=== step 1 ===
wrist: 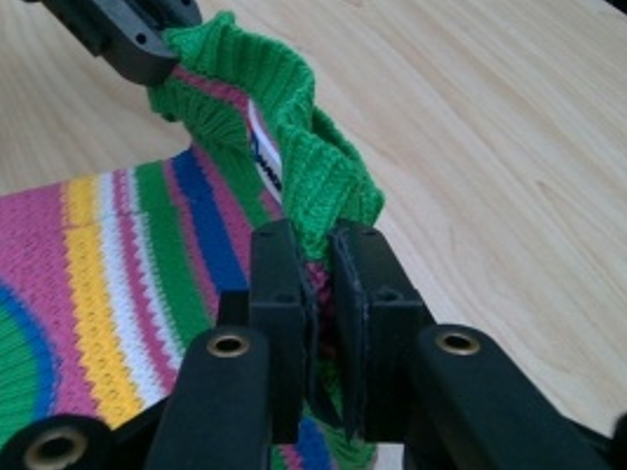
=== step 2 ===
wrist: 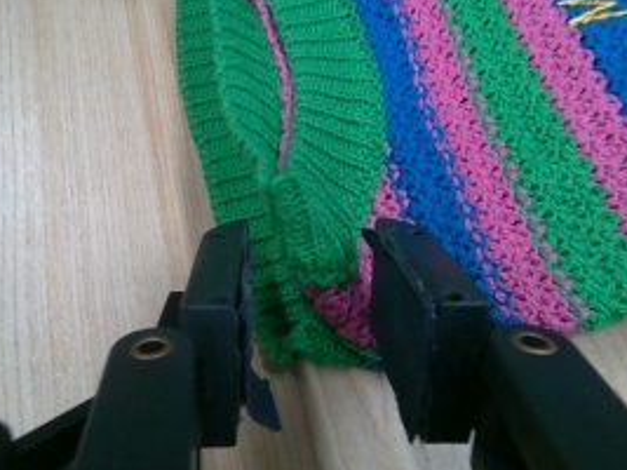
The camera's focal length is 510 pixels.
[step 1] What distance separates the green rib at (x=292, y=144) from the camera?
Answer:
Around 0.119 m
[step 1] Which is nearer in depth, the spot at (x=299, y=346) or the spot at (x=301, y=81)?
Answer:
The spot at (x=299, y=346)
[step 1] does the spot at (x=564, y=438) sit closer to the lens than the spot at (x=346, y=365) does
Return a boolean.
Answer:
True
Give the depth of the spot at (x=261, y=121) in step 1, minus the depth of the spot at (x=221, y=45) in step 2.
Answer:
0.026 m
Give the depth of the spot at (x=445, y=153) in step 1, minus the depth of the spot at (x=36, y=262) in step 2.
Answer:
0.161 m
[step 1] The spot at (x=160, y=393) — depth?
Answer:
Around 0.177 m
